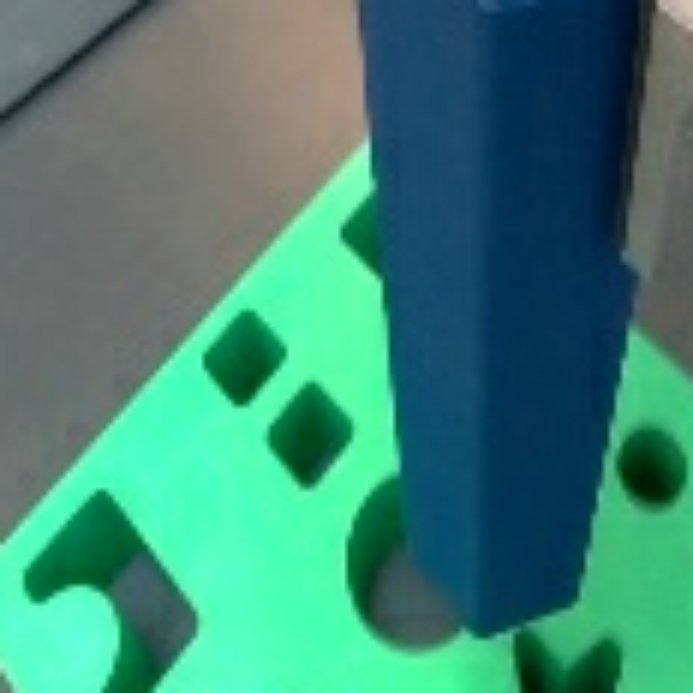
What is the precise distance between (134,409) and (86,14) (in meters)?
0.219

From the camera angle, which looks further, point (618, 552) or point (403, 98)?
point (618, 552)

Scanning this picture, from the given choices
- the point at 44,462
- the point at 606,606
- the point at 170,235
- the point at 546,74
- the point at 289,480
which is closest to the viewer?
the point at 546,74

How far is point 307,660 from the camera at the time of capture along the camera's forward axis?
1.087 ft

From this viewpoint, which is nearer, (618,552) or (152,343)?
(618,552)

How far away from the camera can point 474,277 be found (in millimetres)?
141

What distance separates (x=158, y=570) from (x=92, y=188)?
0.166 m

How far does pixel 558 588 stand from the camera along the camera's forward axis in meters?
0.229

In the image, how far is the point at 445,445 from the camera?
7.22 inches

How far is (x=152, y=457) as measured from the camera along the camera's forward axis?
36.9 cm

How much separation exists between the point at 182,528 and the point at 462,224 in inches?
9.53

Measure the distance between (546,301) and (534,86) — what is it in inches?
1.52

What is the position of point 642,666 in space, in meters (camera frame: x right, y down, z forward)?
(0.101, 0.082, 0.313)

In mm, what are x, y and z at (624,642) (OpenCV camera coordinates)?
(96, 77, 317)

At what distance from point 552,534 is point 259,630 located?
15.7 centimetres

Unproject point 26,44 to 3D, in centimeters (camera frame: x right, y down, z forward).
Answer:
(-16.7, -12.0, 51.3)

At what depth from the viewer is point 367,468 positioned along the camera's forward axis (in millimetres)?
355

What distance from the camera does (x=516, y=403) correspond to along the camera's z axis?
0.540ft

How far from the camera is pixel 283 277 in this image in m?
0.393

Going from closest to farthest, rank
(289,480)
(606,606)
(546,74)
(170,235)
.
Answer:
(546,74) → (606,606) → (289,480) → (170,235)

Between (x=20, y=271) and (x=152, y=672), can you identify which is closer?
(x=152, y=672)

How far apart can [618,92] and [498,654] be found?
0.230m

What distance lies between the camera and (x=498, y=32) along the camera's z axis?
0.108 meters
